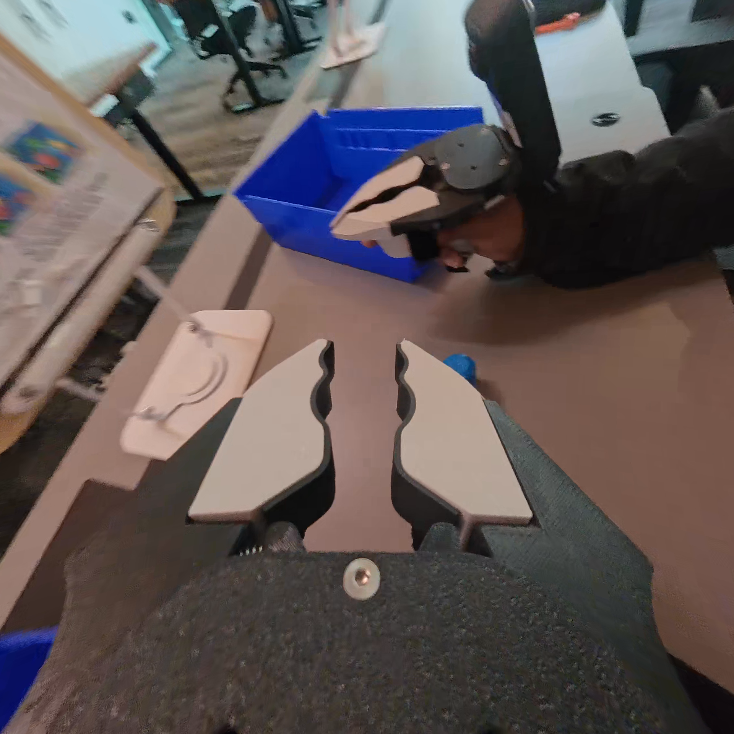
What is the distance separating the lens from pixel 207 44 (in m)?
2.56

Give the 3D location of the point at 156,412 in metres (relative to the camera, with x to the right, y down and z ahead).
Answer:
(-0.282, 0.061, 0.413)

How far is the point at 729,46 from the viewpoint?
54.0 cm

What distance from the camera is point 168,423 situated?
402 mm

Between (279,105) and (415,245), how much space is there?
3.35 meters

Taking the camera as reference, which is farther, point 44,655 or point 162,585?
point 44,655

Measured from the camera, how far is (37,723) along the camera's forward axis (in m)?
0.04

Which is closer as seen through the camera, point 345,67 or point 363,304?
point 363,304

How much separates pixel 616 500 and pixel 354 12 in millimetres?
1606

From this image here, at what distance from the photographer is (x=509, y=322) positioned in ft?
1.13

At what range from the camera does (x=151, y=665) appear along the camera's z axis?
0.04 m

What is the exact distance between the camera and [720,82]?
0.60 meters

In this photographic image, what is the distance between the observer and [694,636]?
201 millimetres

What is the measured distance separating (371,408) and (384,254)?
0.19 metres

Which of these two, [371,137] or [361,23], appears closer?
[371,137]

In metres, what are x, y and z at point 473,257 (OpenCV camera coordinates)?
(0.140, -0.144, 0.404)

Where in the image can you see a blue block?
(462, 367)
